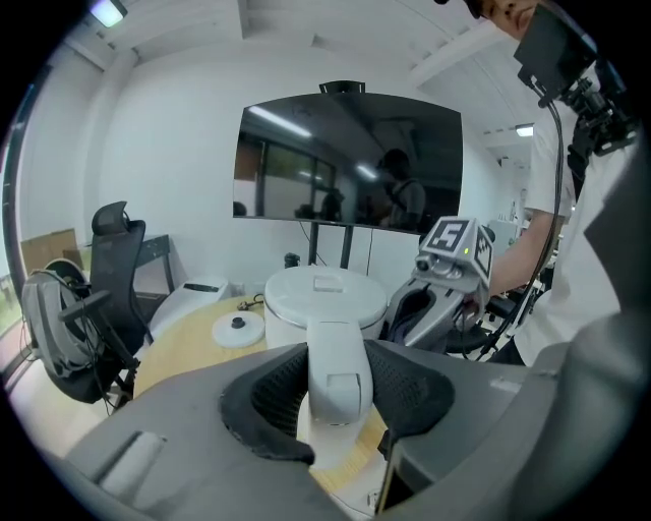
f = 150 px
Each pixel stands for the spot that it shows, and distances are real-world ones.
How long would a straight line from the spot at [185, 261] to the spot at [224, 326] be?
The 3D distance between the spot at [185, 261] and the spot at [224, 326] comes to 107.1 centimetres.
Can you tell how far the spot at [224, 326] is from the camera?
The range from the camera to the spot at [224, 326] is 34.6 centimetres.
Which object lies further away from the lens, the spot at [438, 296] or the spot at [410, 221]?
Given the spot at [438, 296] and the spot at [410, 221], the farther one from the lens is the spot at [410, 221].
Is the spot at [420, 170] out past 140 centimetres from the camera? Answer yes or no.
No.
